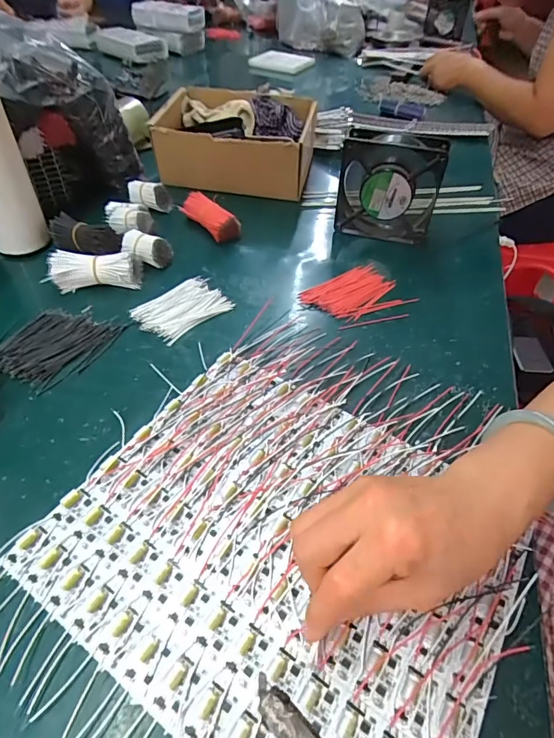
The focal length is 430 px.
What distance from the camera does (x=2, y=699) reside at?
232 mm

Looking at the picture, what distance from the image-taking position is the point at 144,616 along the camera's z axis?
10.34 inches

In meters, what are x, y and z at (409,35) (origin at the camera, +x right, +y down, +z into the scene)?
(0.401, -1.013, 1.301)

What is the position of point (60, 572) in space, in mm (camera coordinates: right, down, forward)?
(-140, 132, 277)

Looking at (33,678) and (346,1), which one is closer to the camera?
(33,678)

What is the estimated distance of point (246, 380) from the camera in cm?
38.9

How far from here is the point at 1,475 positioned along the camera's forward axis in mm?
322

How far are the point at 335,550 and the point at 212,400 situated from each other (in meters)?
0.177

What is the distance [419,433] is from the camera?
1.185ft

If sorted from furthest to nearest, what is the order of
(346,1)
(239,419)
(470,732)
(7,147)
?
(346,1)
(7,147)
(239,419)
(470,732)

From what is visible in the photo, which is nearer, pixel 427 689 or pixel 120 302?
pixel 427 689

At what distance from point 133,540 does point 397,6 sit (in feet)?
6.197

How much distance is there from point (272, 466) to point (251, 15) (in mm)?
1481

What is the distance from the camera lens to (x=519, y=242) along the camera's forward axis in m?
1.035

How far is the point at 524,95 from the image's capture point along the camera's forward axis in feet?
2.847

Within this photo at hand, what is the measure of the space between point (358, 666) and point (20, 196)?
54.1cm

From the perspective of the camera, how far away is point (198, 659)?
0.815ft

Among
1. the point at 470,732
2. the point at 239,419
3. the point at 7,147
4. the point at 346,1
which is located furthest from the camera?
the point at 346,1

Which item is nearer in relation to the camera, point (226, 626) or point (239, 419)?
point (226, 626)

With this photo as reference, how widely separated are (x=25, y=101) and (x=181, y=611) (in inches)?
21.23

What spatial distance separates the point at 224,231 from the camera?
1.745ft

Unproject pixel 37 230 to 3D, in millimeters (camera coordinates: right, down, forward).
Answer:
(-279, -162, 499)

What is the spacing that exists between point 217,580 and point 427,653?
5.25 inches
